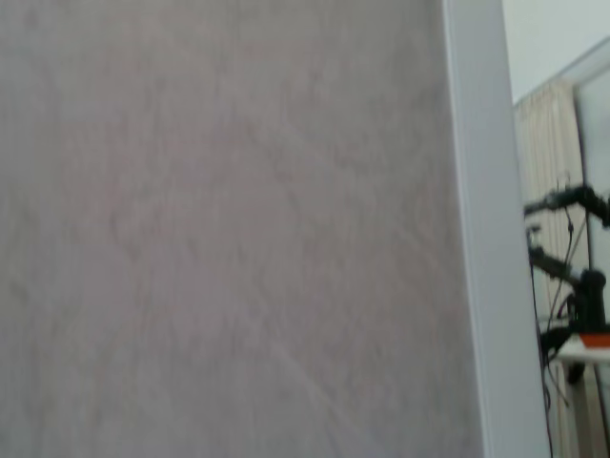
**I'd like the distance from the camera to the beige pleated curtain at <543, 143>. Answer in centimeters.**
422.4 centimeters

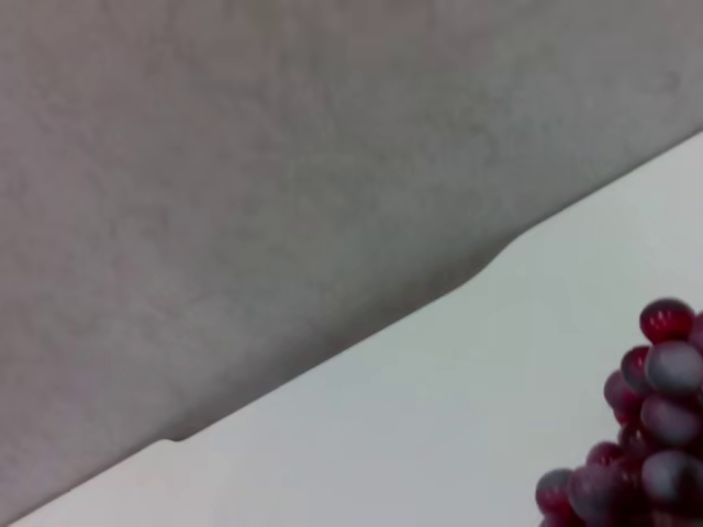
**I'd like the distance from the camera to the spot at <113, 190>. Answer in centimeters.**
51.2 centimeters

